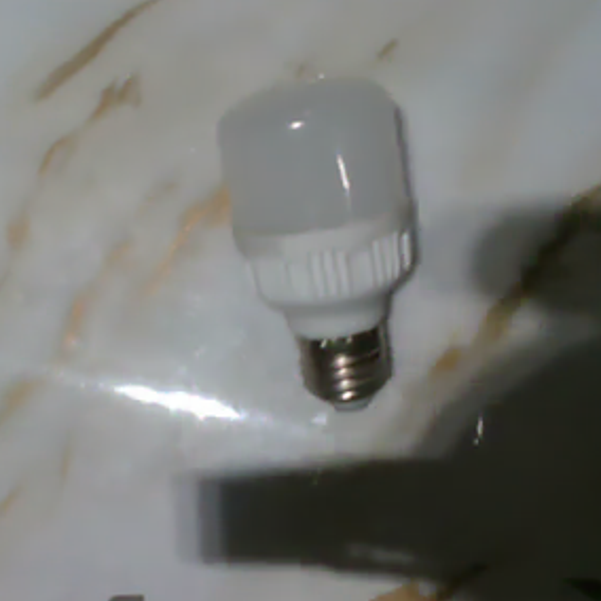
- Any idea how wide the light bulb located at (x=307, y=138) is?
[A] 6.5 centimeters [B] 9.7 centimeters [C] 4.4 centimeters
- [C] 4.4 centimeters
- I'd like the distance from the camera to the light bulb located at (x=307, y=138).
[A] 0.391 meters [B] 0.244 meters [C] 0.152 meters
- [B] 0.244 meters
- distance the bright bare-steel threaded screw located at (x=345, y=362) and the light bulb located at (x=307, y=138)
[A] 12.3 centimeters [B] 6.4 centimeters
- [B] 6.4 centimeters
